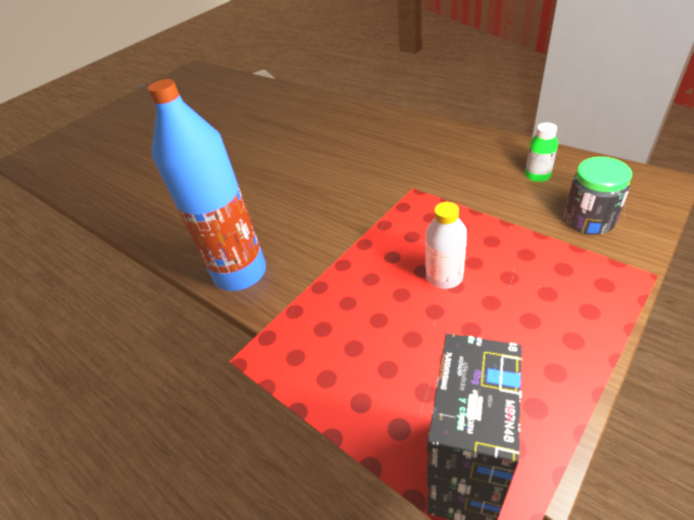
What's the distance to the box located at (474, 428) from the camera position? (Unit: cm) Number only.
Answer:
34.0
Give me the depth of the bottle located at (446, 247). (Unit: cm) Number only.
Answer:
60.3
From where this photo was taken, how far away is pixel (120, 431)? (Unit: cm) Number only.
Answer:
157.1
